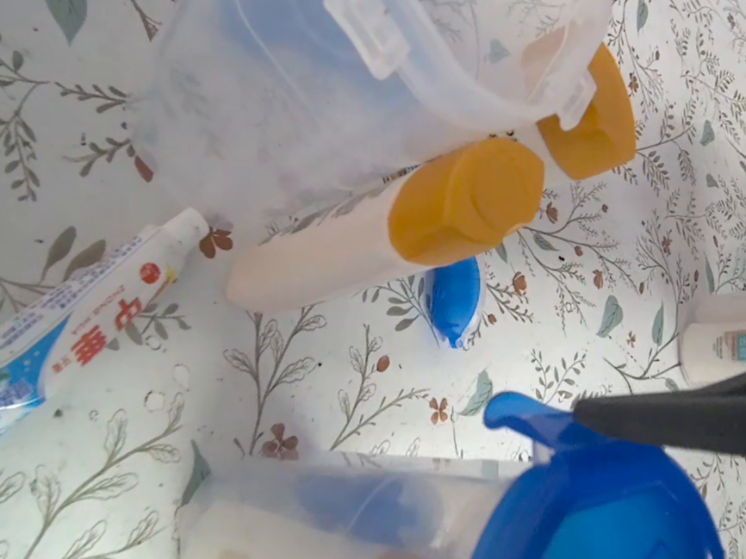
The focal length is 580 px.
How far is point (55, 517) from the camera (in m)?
0.175
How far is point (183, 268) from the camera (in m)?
0.205
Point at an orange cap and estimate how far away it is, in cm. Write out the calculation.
Position in the image: (469, 195)
Edges: (389, 233), (543, 171)
Apparent size = sqrt((543 - 389)^2 + (233 - 171)^2) = 166 px
True size ≈ 4.0 cm
Distance from the camera = focal length * true size / apparent size = 580 * 4.0 / 166 = 14.0 cm
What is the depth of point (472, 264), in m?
0.280
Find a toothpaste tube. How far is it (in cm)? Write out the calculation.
Position in the image: (32, 353)
Edges: (19, 313), (68, 377)
Apparent size = sqrt((68 - 19)^2 + (377 - 313)^2) = 81 px
True size ≈ 2.4 cm
Distance from the camera = focal length * true size / apparent size = 580 * 2.4 / 81 = 17.2 cm
